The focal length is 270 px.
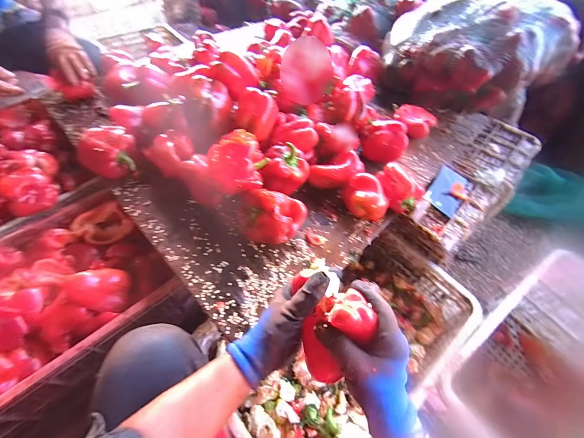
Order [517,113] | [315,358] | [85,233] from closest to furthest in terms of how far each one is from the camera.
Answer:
[315,358] → [85,233] → [517,113]

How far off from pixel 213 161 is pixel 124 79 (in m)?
0.49

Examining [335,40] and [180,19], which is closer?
[335,40]

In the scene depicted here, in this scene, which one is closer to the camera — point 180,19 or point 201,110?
point 201,110

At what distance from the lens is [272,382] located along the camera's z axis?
50.9cm

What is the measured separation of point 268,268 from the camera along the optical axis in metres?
0.51

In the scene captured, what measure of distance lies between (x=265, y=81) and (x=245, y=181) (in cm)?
31.9

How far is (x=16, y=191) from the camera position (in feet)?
1.88

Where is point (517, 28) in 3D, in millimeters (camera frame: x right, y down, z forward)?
(579, -489, 690)

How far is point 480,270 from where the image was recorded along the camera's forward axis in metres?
0.94

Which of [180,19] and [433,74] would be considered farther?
[180,19]

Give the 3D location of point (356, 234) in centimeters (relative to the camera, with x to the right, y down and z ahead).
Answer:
(13.8, 3.3, 57.0)

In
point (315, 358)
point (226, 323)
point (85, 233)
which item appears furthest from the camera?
point (85, 233)

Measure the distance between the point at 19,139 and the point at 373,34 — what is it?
46.31 inches

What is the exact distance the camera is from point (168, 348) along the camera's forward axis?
0.34 metres

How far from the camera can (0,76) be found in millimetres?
731

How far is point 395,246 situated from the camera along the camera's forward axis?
67.4cm

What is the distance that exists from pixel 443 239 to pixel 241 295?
46.2 cm

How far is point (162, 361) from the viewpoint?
1.055ft

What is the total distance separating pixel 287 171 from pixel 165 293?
361mm

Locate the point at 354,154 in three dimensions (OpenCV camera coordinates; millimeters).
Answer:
(137, -141, 589)

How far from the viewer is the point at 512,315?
846 millimetres

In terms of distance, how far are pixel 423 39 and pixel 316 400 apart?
956mm
